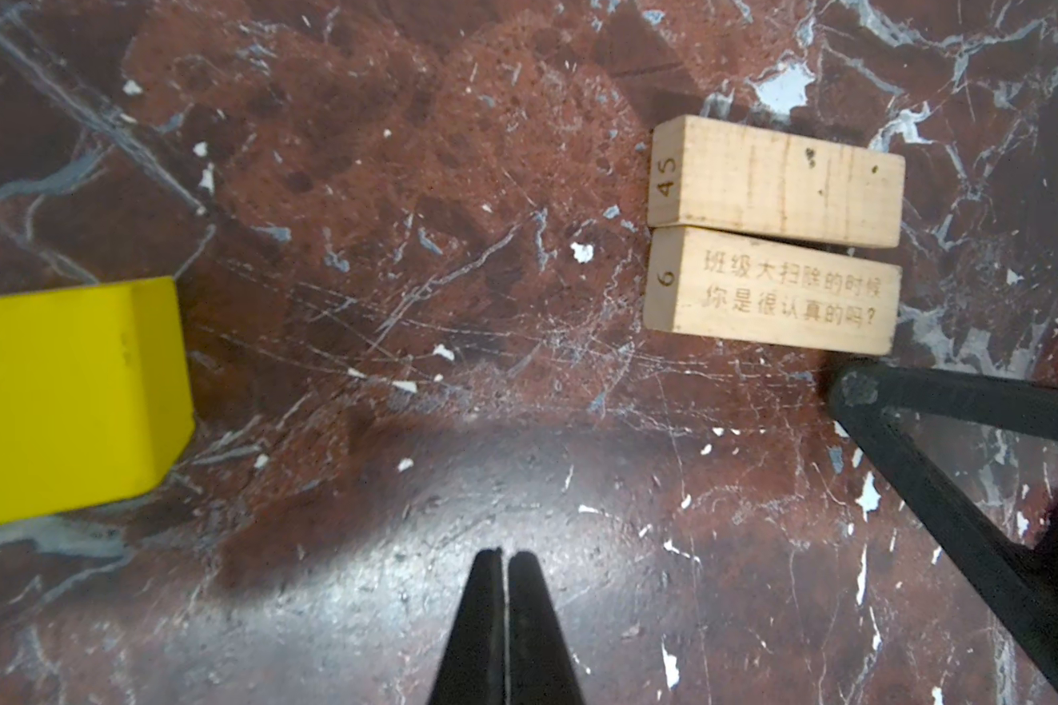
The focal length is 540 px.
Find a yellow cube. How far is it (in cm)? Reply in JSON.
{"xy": [38, 388], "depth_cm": 7.8}
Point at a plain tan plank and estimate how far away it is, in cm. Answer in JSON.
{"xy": [742, 178], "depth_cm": 13.6}
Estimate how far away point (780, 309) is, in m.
0.142
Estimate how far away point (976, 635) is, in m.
0.197
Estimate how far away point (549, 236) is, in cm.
13.6
